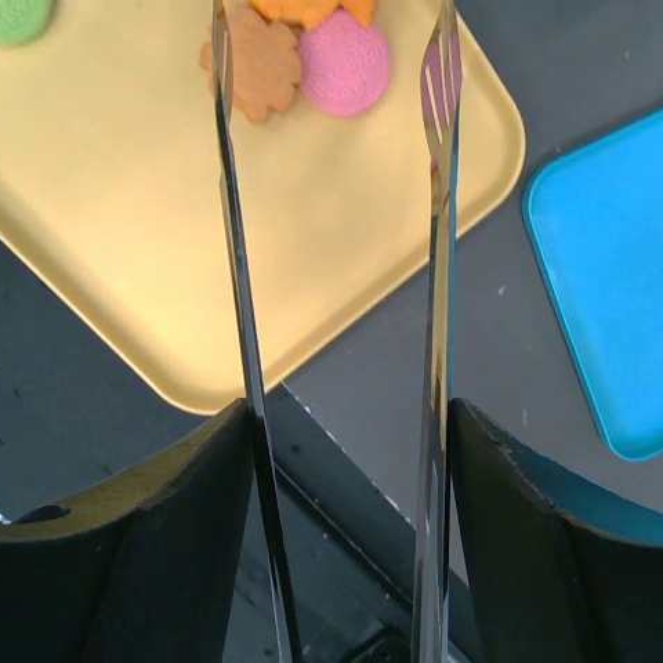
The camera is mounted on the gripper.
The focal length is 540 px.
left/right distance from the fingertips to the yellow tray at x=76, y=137 About 12.6cm to the left.
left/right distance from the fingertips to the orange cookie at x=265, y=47 About 3.9cm to the left.
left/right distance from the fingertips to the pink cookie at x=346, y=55 About 0.5cm to the left.
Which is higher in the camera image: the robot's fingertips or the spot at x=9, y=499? The robot's fingertips are higher in the camera image.
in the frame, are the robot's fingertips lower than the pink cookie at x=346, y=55 Yes.
